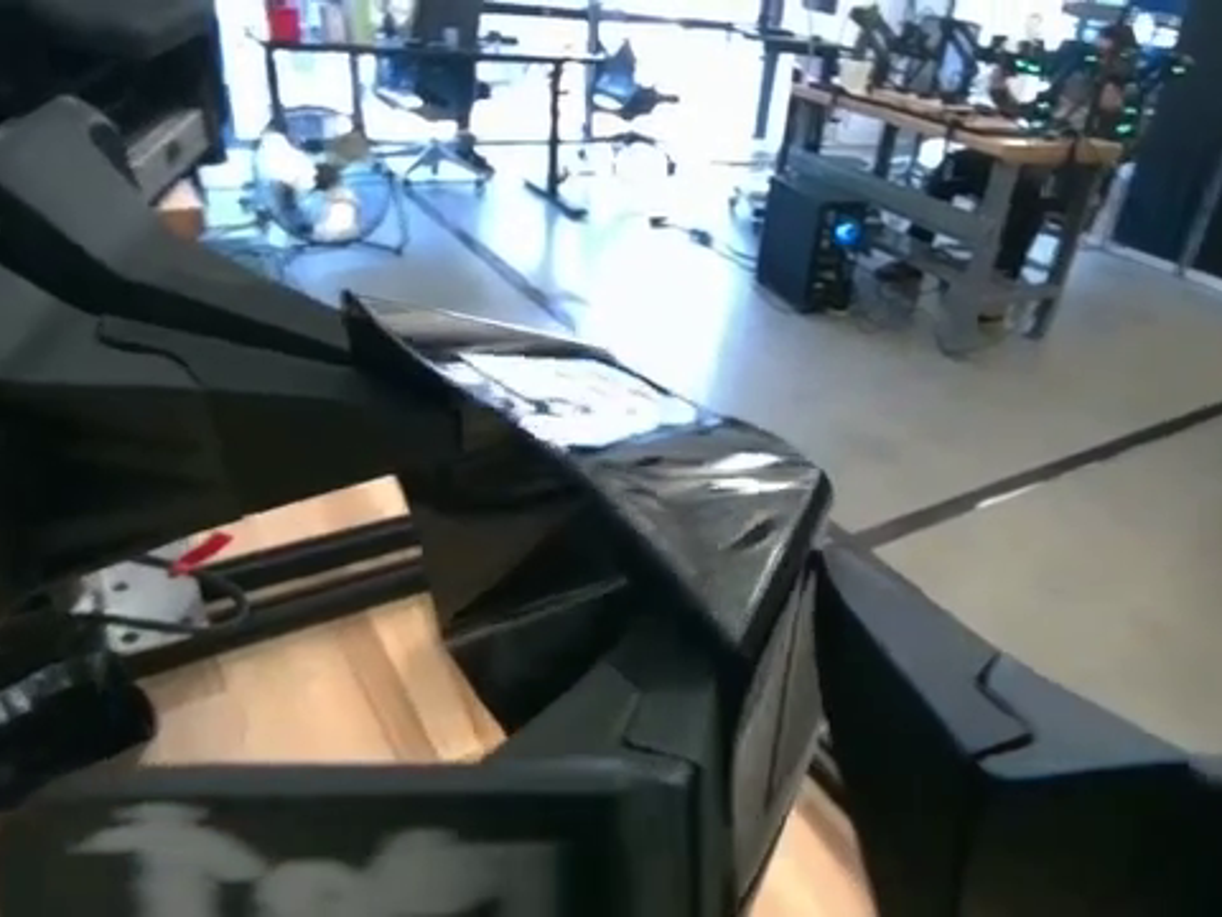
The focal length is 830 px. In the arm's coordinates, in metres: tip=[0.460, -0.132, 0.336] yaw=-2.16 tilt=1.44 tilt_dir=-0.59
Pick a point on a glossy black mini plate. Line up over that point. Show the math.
Glossy black mini plate: at (670, 485)
Where the gripper would land: (793, 593)
Gap right in the image ≈ -0.017 m
Gap up in the image ≈ 0.006 m
Image right, in the arm's axes = (cos(yaw), sin(yaw)) = (cos(-2.16), sin(-2.16)) = (-0.556, -0.831)
Image up, in the arm's axes = (-sin(yaw), cos(yaw)) = (0.831, -0.556)
Move = gap right · image right + gap up · image up = -0.017 · (-0.556, -0.831) + 0.006 · (0.831, -0.556) = (0.014, 0.011) m
Goal = tip + move = (0.460, -0.132) + (0.014, 0.011) = (0.474, -0.121) m
Distance to move = √(0.014² + 0.011²) = 0.018 m
Already lined up (within 0.02 m)? 0.018 < 0.02, so yes
